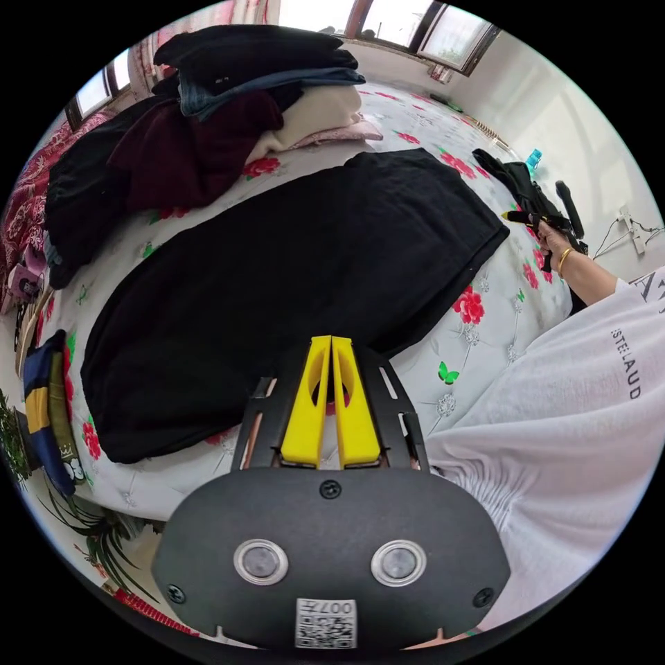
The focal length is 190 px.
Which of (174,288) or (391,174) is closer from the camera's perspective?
(174,288)

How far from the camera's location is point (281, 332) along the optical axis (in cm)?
32.9

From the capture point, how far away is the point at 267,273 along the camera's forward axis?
0.341 meters

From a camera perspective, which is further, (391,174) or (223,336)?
(391,174)

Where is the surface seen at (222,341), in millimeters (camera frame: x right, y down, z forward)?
(-205, 9, 314)

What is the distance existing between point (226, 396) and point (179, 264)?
304mm

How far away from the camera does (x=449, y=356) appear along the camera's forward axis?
1.172 ft

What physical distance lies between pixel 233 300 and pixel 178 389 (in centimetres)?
19.8

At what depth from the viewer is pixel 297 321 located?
334 mm

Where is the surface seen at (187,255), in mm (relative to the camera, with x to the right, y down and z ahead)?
(-324, -177, 326)

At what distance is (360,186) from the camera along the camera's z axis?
1.304 ft

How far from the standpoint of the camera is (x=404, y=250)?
0.377 meters

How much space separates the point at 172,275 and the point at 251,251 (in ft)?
0.614

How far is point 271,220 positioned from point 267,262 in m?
0.107

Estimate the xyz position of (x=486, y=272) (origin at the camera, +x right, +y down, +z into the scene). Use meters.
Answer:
(0.413, -0.176, 0.414)

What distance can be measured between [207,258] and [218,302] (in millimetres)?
108

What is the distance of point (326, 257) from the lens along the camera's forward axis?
1.177 feet

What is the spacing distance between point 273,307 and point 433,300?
31.9 cm

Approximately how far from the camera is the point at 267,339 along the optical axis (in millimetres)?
324

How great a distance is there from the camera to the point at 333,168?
1.330 feet
